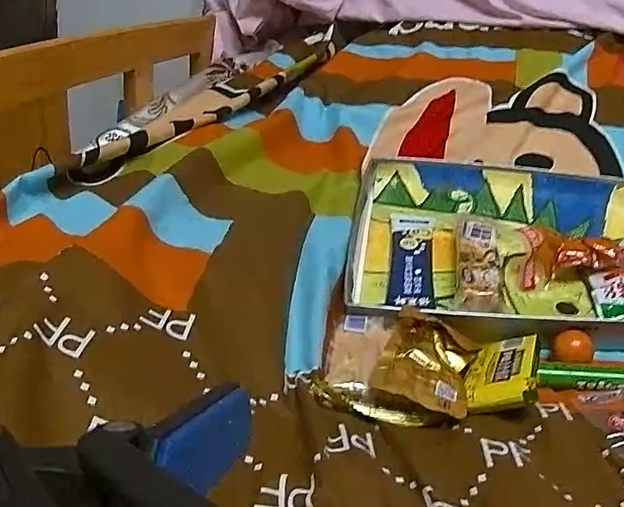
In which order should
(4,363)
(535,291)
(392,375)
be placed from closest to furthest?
(4,363)
(392,375)
(535,291)

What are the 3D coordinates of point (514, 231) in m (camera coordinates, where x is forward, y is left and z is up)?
(0.544, -0.186, 0.021)

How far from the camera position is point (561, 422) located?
352 millimetres

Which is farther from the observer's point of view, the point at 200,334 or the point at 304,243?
the point at 304,243

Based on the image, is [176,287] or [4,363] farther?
[176,287]

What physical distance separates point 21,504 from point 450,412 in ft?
1.002

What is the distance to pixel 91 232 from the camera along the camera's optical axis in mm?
401

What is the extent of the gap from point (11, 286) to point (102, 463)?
0.988 ft

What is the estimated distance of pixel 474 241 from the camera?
20.75 inches

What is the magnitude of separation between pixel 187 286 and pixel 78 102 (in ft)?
4.342

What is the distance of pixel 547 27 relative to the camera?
80.1 centimetres

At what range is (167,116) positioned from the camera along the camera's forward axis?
2.212ft

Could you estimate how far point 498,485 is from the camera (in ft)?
0.986

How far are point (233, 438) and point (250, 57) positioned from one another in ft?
2.907

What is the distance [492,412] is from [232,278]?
20.5 cm

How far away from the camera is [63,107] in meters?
0.627

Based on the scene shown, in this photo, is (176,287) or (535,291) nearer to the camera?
(176,287)

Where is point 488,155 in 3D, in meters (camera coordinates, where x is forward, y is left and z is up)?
(0.672, -0.199, 0.113)

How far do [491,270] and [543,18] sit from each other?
1.667 ft

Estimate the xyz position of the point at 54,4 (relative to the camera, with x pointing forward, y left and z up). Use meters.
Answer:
(1.411, 0.702, 0.627)

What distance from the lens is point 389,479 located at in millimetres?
309

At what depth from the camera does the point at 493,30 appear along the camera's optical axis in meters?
0.826

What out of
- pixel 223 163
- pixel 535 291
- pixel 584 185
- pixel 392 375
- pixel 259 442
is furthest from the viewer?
pixel 584 185
